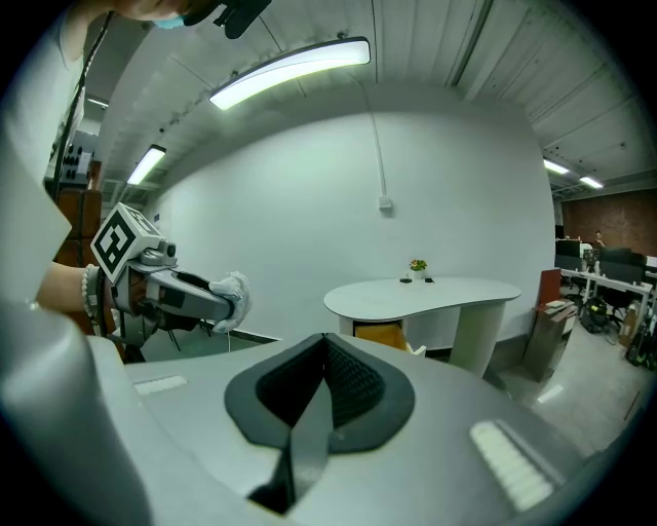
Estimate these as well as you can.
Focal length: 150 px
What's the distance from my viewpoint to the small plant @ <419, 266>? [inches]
40.0 inches
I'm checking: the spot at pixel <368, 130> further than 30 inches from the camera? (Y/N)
Y
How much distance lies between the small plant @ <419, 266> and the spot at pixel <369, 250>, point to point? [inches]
15.3 inches
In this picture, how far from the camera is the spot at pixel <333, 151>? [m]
1.134 meters
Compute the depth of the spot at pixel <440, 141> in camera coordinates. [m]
0.904 meters
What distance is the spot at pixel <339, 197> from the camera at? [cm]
117.1 centimeters
